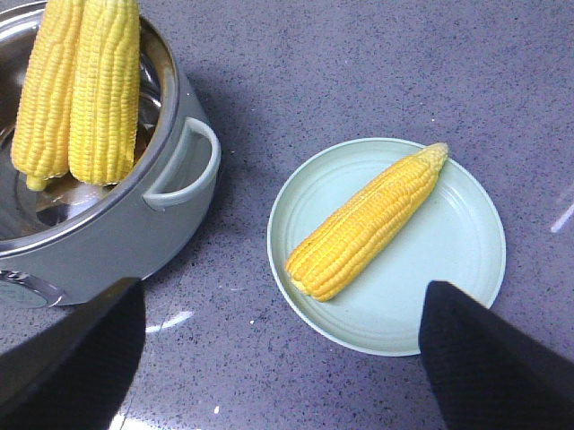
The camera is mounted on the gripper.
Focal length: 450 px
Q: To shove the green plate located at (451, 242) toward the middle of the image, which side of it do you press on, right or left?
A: Right
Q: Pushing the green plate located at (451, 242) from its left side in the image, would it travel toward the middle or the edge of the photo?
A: The edge
